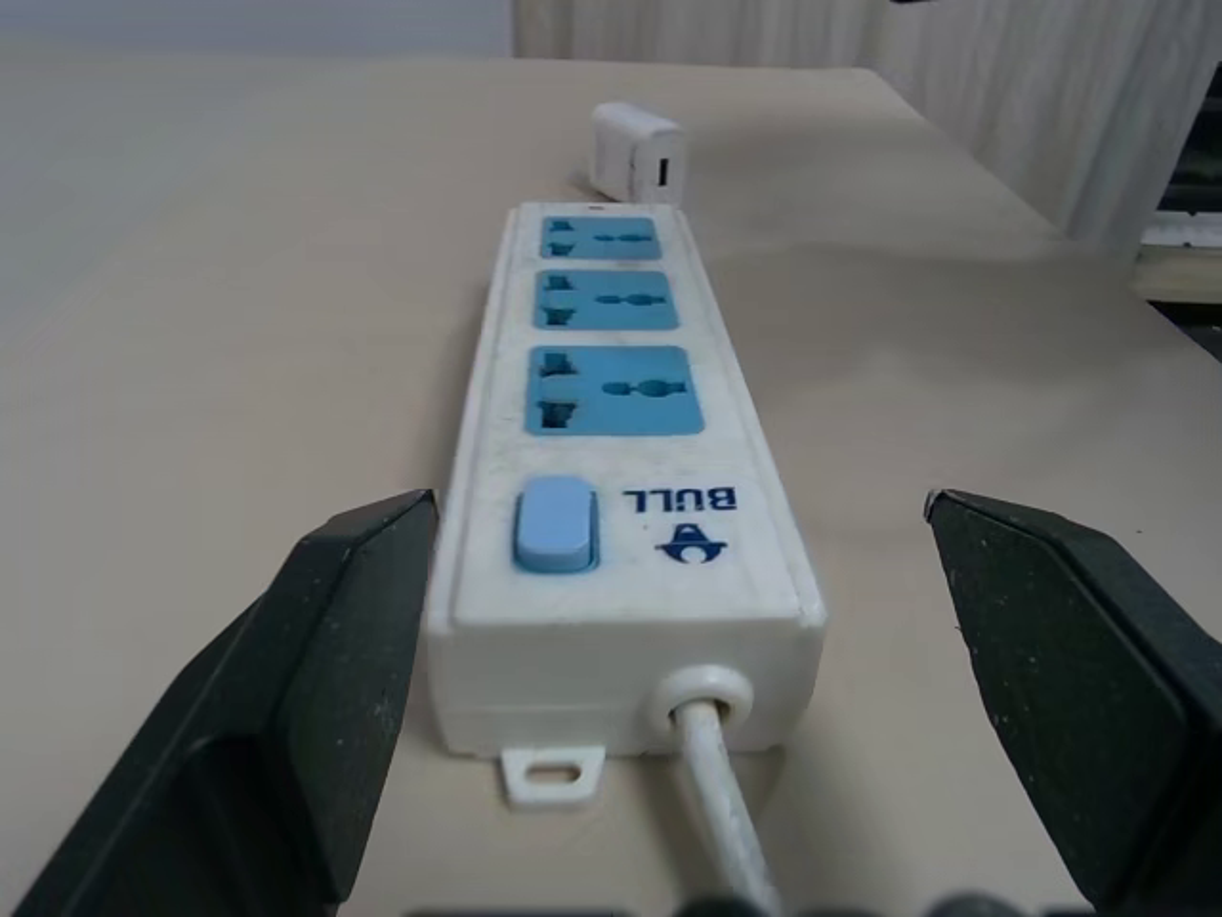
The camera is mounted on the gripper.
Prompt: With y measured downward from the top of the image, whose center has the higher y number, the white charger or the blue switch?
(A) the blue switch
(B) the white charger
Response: A

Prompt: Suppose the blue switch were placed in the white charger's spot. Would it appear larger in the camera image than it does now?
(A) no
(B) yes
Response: A

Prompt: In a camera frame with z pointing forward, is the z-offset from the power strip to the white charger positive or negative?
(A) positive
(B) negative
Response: A

